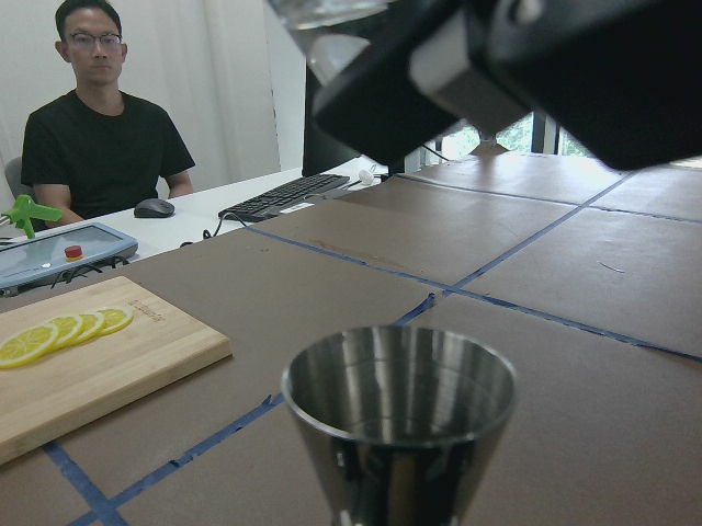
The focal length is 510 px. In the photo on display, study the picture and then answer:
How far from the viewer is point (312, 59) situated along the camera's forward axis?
108 mm

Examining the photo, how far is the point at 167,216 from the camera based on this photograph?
1.296 metres

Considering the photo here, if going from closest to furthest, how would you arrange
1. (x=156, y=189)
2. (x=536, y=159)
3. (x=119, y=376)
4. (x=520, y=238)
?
(x=119, y=376) < (x=520, y=238) < (x=536, y=159) < (x=156, y=189)

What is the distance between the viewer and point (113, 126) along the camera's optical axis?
5.383 feet

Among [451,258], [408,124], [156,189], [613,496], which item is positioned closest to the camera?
[408,124]

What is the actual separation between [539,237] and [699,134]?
69.6 cm

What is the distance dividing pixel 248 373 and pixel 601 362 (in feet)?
0.991

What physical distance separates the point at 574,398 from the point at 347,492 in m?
0.282

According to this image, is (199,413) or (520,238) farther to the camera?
(520,238)

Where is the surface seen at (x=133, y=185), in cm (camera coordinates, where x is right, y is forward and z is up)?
(-72.6, 169.5, 26.6)

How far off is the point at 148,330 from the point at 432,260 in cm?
35.5

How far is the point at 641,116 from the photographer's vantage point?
2.52 inches

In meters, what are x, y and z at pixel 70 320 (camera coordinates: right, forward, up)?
(-0.271, 0.491, -0.053)

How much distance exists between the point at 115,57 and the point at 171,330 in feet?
4.526

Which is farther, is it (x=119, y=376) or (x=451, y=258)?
(x=451, y=258)

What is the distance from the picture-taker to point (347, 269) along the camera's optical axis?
65.2cm

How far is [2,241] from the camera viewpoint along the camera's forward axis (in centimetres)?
108.7

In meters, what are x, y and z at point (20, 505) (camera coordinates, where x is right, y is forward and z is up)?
(-0.208, 0.318, -0.151)

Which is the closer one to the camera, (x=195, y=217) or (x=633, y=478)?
(x=633, y=478)

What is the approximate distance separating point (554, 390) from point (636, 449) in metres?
0.074

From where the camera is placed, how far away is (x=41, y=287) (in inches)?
35.71

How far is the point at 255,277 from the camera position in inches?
25.25

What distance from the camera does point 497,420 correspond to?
167mm
